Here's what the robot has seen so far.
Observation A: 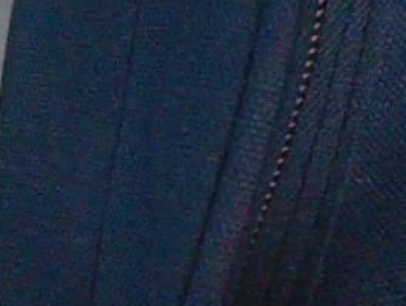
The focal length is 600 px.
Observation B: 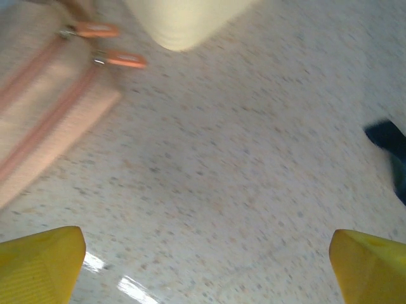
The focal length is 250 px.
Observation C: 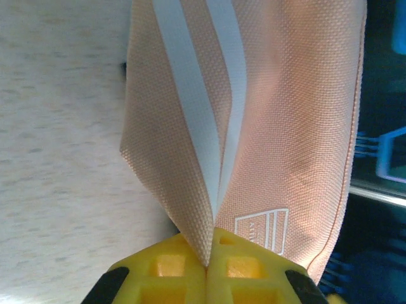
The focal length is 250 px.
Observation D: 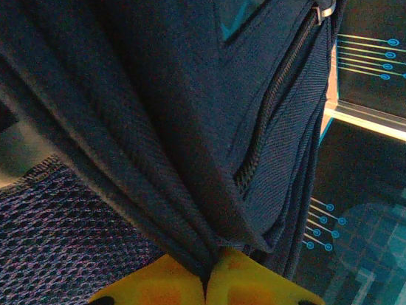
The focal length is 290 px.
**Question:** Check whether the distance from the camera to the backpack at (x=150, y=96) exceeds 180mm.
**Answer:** No

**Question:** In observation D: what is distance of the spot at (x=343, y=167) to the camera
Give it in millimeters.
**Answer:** Around 762mm

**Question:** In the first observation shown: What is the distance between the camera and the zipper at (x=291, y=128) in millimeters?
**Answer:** Around 90mm

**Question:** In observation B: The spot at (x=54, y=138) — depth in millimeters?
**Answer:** Around 157mm

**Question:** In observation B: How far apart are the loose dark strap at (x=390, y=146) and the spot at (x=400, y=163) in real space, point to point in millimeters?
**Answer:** Around 20mm

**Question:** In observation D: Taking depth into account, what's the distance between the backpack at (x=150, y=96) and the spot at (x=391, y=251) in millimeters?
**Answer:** Around 777mm

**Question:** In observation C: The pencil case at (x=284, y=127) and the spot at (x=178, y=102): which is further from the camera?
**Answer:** The pencil case at (x=284, y=127)

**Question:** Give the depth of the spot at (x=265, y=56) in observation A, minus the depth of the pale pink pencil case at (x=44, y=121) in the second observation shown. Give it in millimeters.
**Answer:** -63mm

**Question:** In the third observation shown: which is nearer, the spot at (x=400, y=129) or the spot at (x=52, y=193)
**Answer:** The spot at (x=52, y=193)

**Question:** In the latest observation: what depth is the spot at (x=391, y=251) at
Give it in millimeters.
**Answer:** Around 659mm

